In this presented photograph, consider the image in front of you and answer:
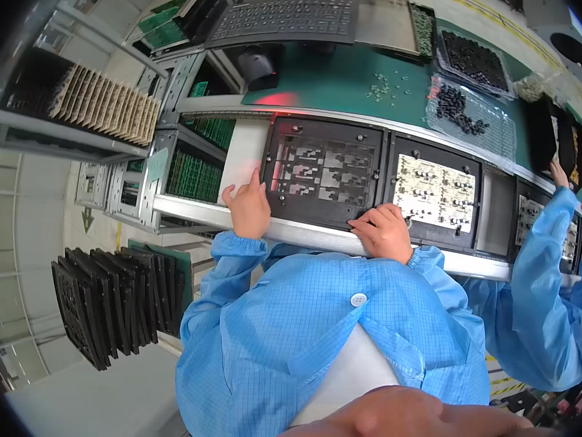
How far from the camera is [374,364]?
7.27 inches

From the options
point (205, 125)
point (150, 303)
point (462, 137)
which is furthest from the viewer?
point (205, 125)

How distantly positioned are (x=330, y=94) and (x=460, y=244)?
460 millimetres

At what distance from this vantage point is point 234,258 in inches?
16.71

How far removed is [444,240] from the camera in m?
0.407

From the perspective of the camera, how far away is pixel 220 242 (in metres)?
0.418

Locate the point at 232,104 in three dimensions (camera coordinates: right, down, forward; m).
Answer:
(-0.149, -0.287, 0.501)

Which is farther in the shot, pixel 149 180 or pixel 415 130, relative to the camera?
pixel 149 180

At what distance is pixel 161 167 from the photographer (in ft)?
1.952

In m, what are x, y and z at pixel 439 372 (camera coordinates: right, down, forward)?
(0.156, 0.164, 0.155)

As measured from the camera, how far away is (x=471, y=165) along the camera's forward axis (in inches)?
15.58

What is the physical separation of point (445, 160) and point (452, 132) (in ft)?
0.254

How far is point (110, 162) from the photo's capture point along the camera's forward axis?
0.653 metres

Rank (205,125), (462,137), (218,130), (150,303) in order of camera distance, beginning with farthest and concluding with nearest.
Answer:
(218,130)
(205,125)
(150,303)
(462,137)

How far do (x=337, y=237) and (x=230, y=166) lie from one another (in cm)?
37.1

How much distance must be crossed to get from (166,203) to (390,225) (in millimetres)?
562

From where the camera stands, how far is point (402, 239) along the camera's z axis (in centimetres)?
37.4

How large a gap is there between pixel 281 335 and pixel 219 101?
0.558 metres

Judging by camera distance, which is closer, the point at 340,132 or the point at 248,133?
the point at 340,132

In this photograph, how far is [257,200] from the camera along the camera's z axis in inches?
17.29

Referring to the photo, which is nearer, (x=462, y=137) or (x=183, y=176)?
(x=462, y=137)

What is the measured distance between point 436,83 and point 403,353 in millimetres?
577

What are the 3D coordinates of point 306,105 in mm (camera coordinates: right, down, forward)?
(35, -264, 474)
